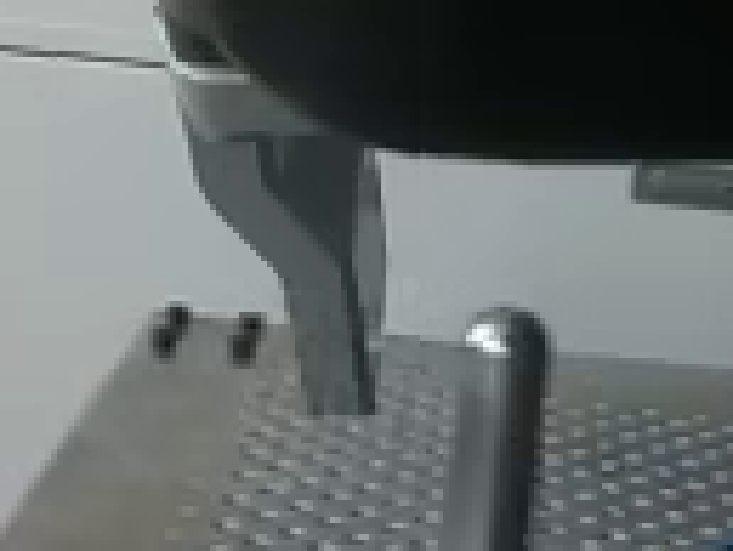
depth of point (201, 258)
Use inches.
The camera is separated from point (201, 258) by 47.6 inches.
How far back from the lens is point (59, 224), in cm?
Point (59, 224) appears at a camera distance of 121.0 centimeters.
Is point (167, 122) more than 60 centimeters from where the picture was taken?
yes
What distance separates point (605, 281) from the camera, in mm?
Measured from the camera, point (605, 281) is 1173 millimeters away.
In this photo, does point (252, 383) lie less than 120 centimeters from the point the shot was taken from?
yes
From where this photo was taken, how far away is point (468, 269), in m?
The distance between the lens and point (468, 269) is 1.181 meters.
